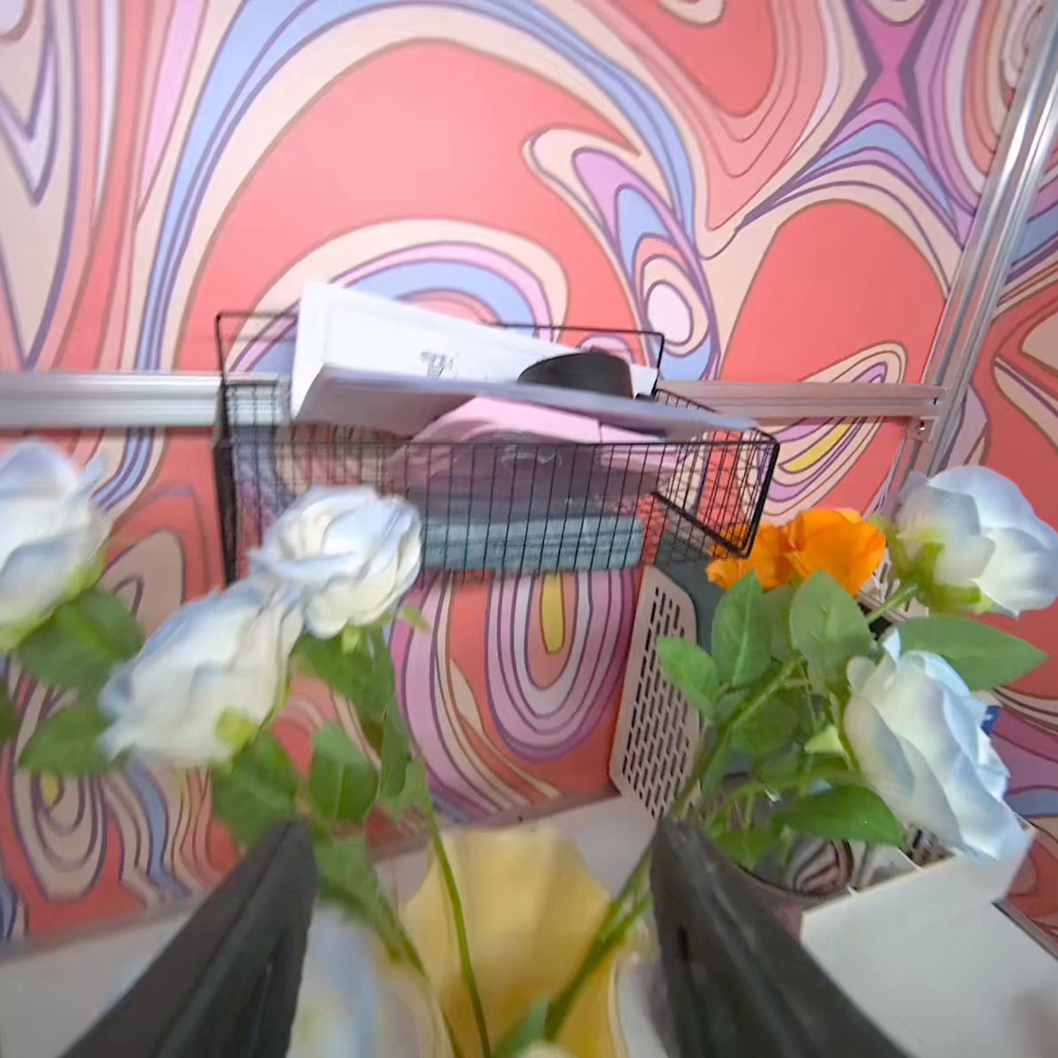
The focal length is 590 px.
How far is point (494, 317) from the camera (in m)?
0.511
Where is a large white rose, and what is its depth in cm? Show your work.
Position in the image: (929, 762)
Endpoints: (886, 801), (984, 715)
Size in the image = √((984 − 886)² + (801 − 715)²) = 130 px
Real size ≈ 5.3 cm
Distance from the camera = focal length × real size ÷ size in the image = 590 × 5.3 ÷ 130 = 24.1 cm
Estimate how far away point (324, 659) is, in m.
0.252
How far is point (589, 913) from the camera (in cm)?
35.2
